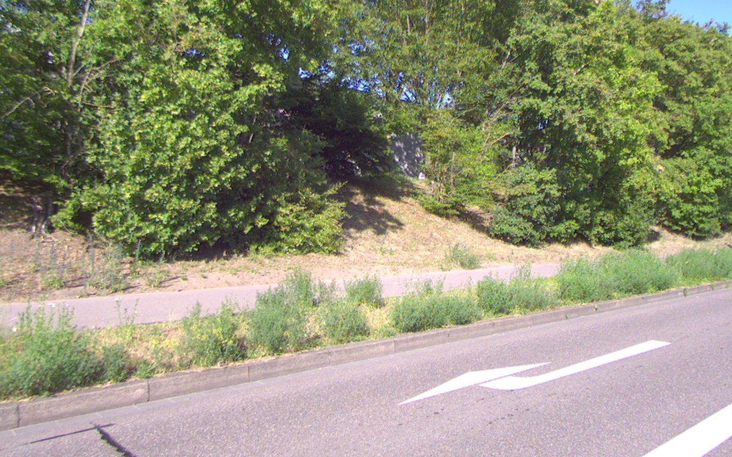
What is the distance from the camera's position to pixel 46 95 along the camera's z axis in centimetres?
976

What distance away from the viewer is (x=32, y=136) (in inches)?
382

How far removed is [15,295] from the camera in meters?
7.99

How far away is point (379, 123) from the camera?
1789cm

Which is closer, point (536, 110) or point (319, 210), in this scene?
point (319, 210)

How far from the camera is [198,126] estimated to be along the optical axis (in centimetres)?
982

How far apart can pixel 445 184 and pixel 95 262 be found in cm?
1182

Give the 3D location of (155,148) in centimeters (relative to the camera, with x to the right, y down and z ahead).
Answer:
(-355, -130, 971)

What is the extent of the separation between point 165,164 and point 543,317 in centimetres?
669

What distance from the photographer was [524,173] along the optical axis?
18.1m

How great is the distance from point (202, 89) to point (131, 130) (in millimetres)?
1347

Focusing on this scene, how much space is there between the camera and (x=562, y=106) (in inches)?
649

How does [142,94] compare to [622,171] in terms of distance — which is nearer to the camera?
[142,94]

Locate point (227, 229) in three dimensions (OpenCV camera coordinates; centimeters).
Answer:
(-274, 3, 1150)

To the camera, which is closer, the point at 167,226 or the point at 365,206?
the point at 167,226

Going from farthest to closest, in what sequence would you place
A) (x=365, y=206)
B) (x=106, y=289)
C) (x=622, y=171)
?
(x=622, y=171), (x=365, y=206), (x=106, y=289)

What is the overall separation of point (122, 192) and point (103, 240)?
0.93 meters

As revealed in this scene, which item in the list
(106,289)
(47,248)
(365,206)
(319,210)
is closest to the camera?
(106,289)

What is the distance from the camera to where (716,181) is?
91.3 ft

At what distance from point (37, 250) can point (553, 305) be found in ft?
27.8

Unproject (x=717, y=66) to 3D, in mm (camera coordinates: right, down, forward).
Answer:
(16859, -7504, 29198)

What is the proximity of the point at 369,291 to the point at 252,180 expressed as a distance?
437 centimetres

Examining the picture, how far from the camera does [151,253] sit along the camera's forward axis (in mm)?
10323
